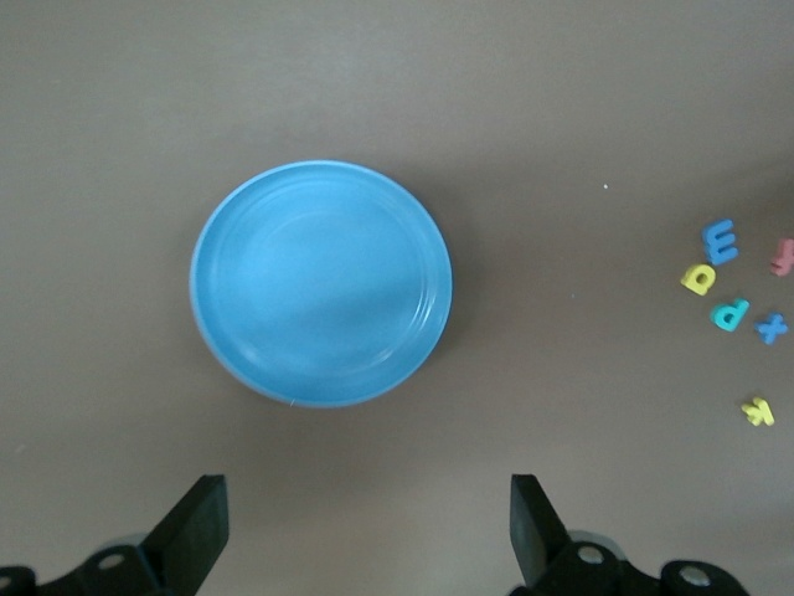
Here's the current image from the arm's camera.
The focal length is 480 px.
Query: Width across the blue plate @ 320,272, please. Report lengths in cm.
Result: 19.5
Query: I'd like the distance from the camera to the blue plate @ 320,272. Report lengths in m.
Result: 0.379
